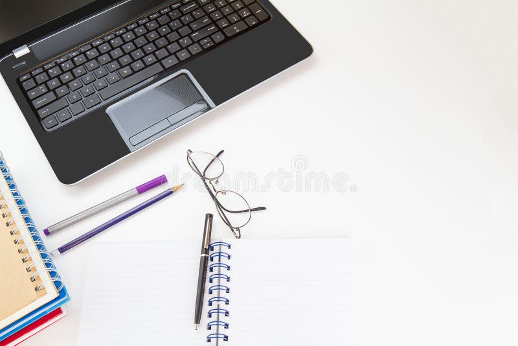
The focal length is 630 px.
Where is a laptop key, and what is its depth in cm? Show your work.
Location: (130, 81)
Edge pixels: (100, 96), (161, 66)
Size in pixels = sqrt((161 - 100)^2 + (96 - 66)^2) = 68 px
True size ≈ 9.4 cm
Depth = focal length * true size / size in pixels = 630 * 9.4 / 68 = 87.1 cm
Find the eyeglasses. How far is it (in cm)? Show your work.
Location: (220, 196)
Edge pixels: (190, 149), (244, 225)
Size in pixels = sqrt((244 - 190)^2 + (225 - 149)^2) = 93 px
True size ≈ 12.2 cm
Depth = focal length * true size / size in pixels = 630 * 12.2 / 93 = 82.6 cm
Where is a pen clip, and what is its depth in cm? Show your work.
Location: (208, 230)
Edge pixels: (206, 249), (209, 214)
Size in pixels = sqrt((209 - 206)^2 + (249 - 214)^2) = 35 px
True size ≈ 4.4 cm
Depth = focal length * true size / size in pixels = 630 * 4.4 / 35 = 79.2 cm
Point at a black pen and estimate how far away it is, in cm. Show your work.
Location: (203, 269)
Edge pixels: (195, 328), (210, 214)
Size in pixels = sqrt((210 - 195)^2 + (328 - 214)^2) = 115 px
True size ≈ 13.7 cm
Depth = focal length * true size / size in pixels = 630 * 13.7 / 115 = 75.1 cm
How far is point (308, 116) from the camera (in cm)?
87.9
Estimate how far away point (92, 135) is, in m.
0.839
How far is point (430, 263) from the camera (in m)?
0.778
